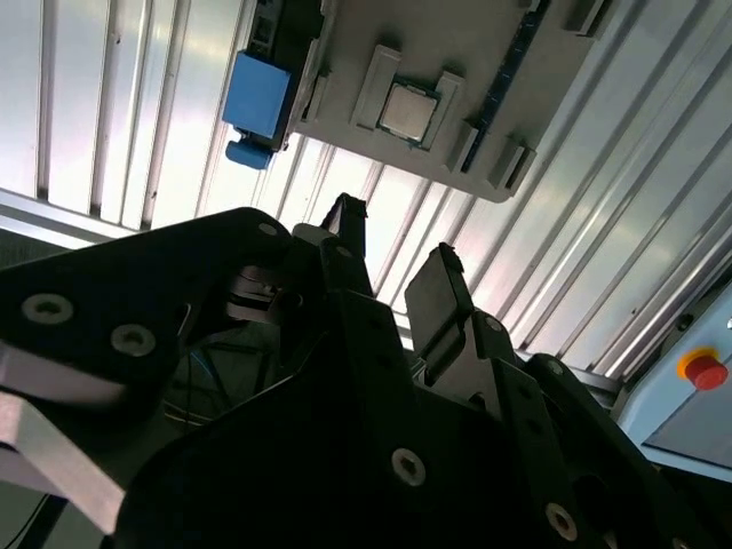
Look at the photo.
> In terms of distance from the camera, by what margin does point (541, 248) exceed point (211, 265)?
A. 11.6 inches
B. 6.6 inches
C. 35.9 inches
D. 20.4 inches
A
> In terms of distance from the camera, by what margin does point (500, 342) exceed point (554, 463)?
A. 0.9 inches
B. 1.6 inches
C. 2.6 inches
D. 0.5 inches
B
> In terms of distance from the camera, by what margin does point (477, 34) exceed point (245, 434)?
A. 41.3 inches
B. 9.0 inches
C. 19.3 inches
B
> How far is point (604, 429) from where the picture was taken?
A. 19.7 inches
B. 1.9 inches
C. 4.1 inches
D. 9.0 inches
C
